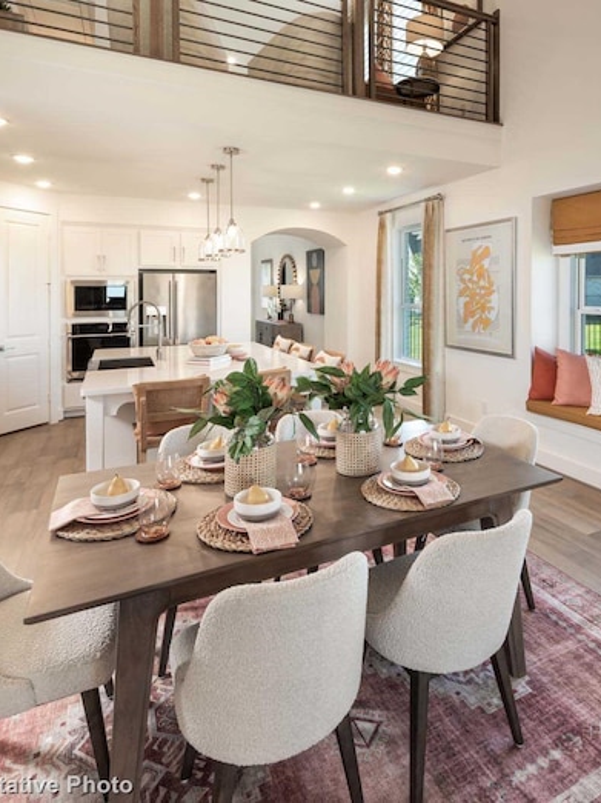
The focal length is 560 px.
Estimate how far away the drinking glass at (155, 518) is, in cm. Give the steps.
Opposite edges: (157, 492), (153, 543)
True span ≈ 15.0 cm
Span in pixels = √((157 - 153)² + (543 - 492)²) = 51 px
Distance = focal length × true span / span in pixels = 560 × 15.0 / 51 = 164.7 cm
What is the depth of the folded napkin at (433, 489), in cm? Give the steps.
Opposite edges: (420, 503), (449, 483)
True span ≈ 11.5 cm
Span in pixels = √((449 - 420)² + (503 - 483)²) = 35 px
Distance = focal length × true span / span in pixels = 560 × 11.5 / 35 = 184.0 cm
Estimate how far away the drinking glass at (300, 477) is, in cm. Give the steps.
Opposite edges: (304, 454), (298, 501)
True span ≈ 15.7 cm
Span in pixels = √((304 - 298)² + (501 - 454)²) = 47 px
Distance = focal length × true span / span in pixels = 560 × 15.7 / 47 = 187.1 cm
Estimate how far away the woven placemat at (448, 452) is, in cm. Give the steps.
Opposite edges: (405, 449), (484, 451)
True span ≈ 32.7 cm
Span in pixels = √((484 - 405)² + (451 - 449)²) = 79 px
Distance = focal length × true span / span in pixels = 560 × 32.7 / 79 = 231.8 cm
